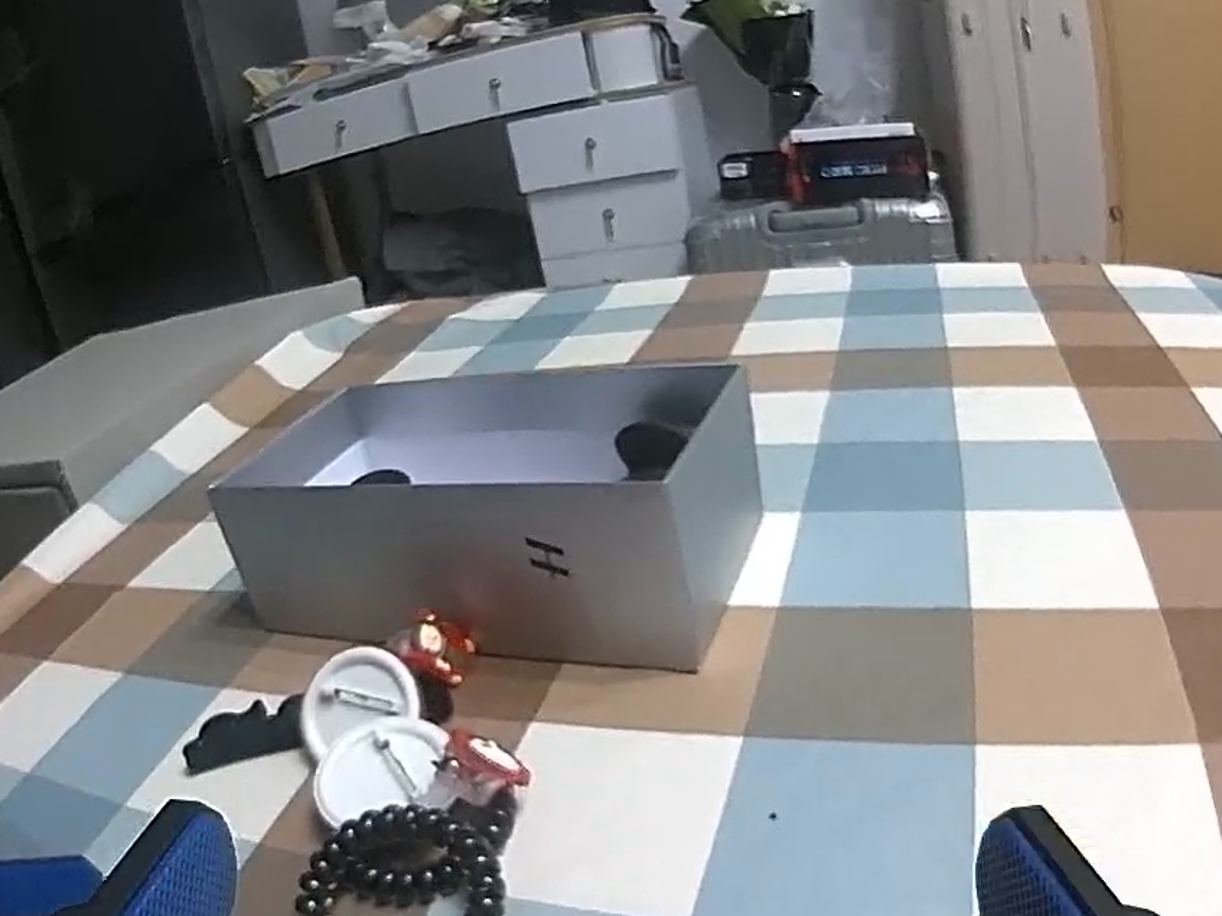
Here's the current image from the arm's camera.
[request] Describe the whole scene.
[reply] A table with a checked cloth holds an open container and a small pile of accessories, with blue and black gripper fingers at the bottom edge. Behind it are a cluttered desk with drawers, a suitcase with boxes on top, and some pale cabinet doors.
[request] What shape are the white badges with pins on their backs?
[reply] They are round.
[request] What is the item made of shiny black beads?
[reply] It looks like a beaded bracelet or string of beads.
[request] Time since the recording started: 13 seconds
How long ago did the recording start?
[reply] 13 seconds ago
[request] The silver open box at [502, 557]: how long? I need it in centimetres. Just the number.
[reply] 19.7
